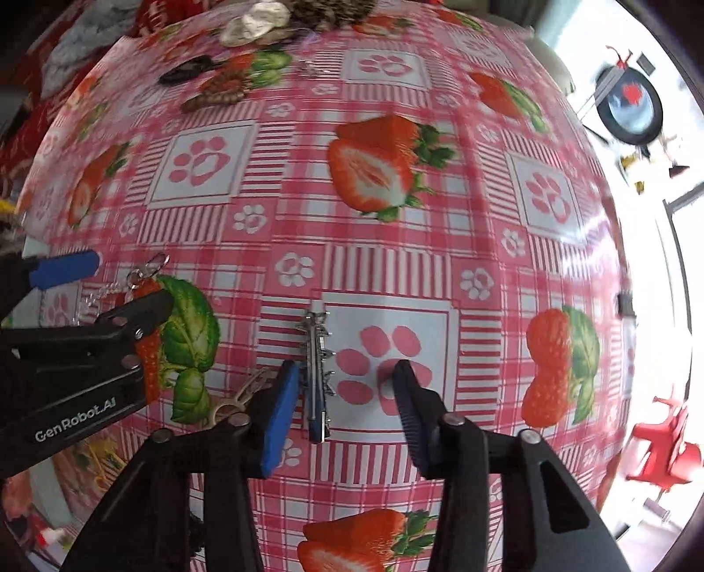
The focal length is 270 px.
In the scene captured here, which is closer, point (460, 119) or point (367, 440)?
point (367, 440)

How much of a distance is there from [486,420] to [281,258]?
14.0 centimetres

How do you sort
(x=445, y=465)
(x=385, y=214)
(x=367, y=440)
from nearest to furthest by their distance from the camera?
1. (x=445, y=465)
2. (x=367, y=440)
3. (x=385, y=214)

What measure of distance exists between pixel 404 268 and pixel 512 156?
13.4 centimetres

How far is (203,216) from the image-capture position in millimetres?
139

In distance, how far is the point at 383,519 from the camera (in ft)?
0.365

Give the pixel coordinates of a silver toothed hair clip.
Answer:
(317, 374)

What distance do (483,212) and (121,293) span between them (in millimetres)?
232

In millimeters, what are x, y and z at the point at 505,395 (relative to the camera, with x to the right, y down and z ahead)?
(89, 53, 124)

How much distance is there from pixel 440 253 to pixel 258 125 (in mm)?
148

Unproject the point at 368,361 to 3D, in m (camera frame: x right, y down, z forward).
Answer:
(0.011, 0.029, 0.127)

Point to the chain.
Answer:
[131,286]

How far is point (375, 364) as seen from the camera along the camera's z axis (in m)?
0.126

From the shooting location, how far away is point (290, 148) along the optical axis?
0.149 m

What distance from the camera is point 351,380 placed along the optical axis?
125 millimetres

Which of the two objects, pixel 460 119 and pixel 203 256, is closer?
pixel 203 256

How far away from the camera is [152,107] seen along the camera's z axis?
160mm

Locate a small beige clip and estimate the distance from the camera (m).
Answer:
(237,396), 0.119 m

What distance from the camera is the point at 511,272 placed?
0.137 meters

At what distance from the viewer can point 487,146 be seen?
153mm
